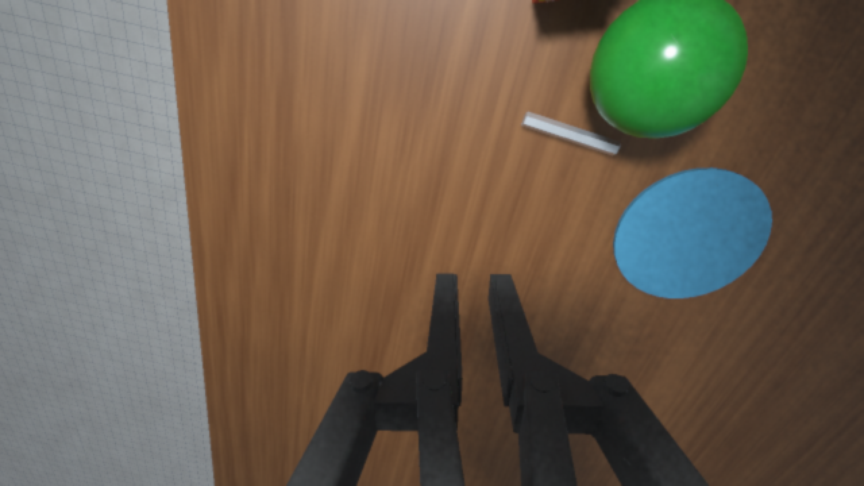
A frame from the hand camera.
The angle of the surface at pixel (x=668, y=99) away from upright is 67 deg.
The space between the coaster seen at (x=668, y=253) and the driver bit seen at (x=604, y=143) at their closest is 3.4 centimeters.
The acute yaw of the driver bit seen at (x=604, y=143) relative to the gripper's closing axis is 17 deg.
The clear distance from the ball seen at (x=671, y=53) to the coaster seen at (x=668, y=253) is 4.4 centimeters.
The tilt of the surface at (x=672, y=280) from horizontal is 0 deg.
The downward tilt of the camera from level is 62 deg.
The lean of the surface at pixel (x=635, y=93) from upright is 51 deg.
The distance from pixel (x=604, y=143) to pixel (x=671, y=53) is 7.6 centimeters.
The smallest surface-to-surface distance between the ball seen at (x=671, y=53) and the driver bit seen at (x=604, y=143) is 1.7 centimeters.
